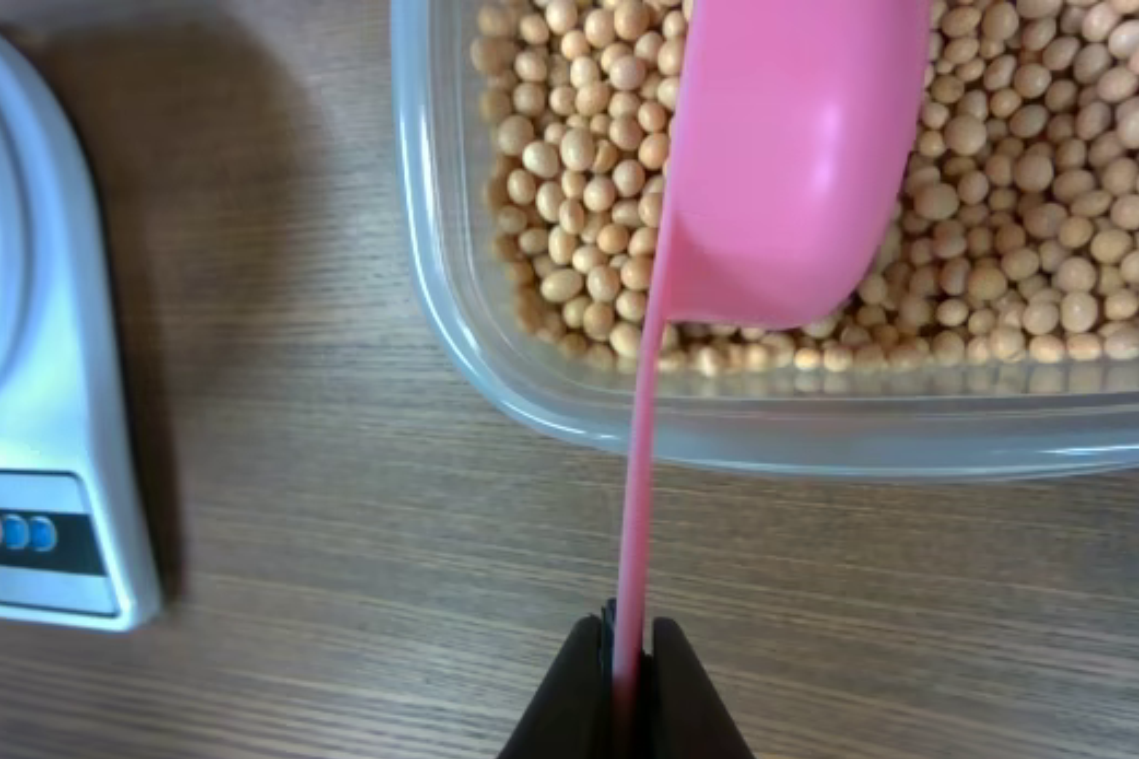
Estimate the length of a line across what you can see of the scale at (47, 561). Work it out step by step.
Actual size ≈ 18.7 cm
Edge pixels: (48, 90), (48, 622)
Size in pixels = 622 − 90 = 532 px
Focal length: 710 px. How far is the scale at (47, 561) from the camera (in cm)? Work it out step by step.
Depth = focal length × actual size / size in pixels = 710 × 18.7 / 532 = 25.0 cm
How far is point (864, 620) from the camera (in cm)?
18.7
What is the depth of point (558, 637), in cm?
21.4
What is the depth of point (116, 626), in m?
0.250
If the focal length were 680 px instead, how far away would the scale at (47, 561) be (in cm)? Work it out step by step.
Depth = focal length × actual size / size in pixels = 680 × 18.7 / 532 = 23.9 cm
